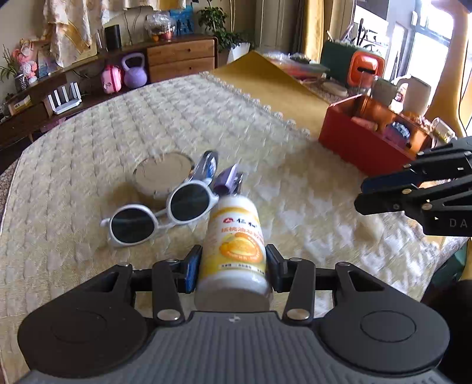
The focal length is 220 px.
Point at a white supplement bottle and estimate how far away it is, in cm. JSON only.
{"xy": [232, 283], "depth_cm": 10.2}
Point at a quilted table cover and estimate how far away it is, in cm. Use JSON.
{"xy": [71, 179], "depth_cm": 26.5}
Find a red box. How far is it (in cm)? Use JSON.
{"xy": [362, 147], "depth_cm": 27.3}
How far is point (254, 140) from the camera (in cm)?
33.1
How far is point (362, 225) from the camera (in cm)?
22.4
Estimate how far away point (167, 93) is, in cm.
46.2
